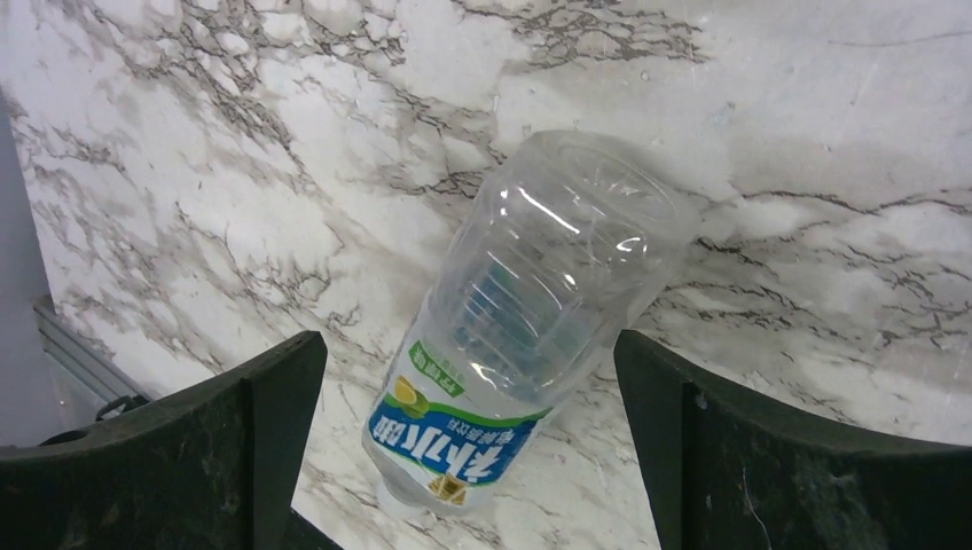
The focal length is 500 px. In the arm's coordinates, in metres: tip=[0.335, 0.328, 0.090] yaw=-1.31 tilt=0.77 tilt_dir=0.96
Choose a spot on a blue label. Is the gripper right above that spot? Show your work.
Blue label: at (460, 444)
Where the gripper would land: (501, 316)
Error right in the image ≈ -0.011 m
Error up in the image ≈ -0.049 m
Image right, in the arm's axes = (cos(yaw), sin(yaw)) = (cos(-1.31), sin(-1.31)) = (0.258, -0.966)
Image up, in the arm's axes = (-sin(yaw), cos(yaw)) = (0.966, 0.258)
Move = error right × image right + error up × image up = -0.011 × (0.258, -0.966) + (-0.049) × (0.966, 0.258) = (-0.050, -0.002) m
New position = tip + move = (0.335, 0.328) + (-0.050, -0.002) = (0.285, 0.326) m
Length of the move = √((-0.050)² + (-0.002)²) = 0.050 m
Lined up (within 0.02 m)? 0.050 ≥ 0.02, so no
